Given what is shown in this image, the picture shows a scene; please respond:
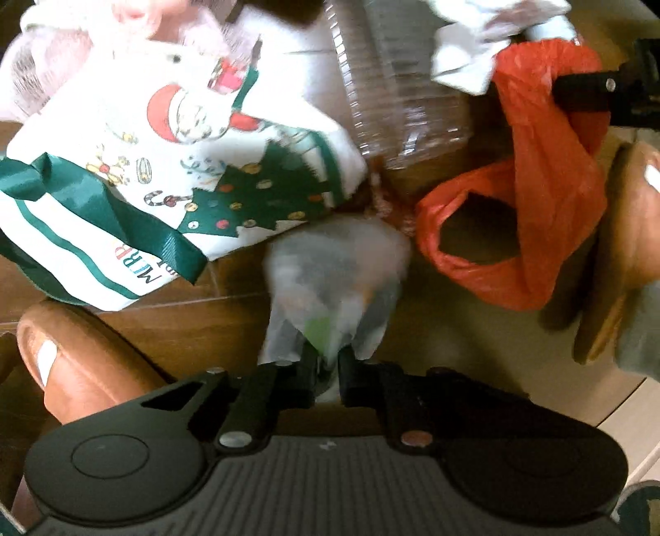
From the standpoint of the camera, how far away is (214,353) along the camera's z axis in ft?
0.744

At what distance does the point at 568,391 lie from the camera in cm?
34.0

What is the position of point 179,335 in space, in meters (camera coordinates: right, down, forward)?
(-0.114, 0.045, 0.215)

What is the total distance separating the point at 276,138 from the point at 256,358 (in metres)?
0.177

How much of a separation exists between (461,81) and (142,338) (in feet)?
0.895

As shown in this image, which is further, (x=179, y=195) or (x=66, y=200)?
(x=179, y=195)

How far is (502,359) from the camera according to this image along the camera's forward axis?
0.953 feet

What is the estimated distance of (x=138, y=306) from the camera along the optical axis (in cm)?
19.9

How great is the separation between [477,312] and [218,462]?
250 mm

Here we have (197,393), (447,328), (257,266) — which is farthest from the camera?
(447,328)

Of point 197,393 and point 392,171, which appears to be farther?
point 392,171

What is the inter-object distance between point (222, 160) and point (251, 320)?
0.136 meters

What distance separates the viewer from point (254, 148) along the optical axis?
102mm

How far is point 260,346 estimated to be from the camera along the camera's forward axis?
22.7 cm

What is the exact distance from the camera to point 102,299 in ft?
0.492

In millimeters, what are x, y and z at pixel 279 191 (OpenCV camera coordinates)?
(-21, -37, 131)

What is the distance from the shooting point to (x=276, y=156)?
10.8 cm
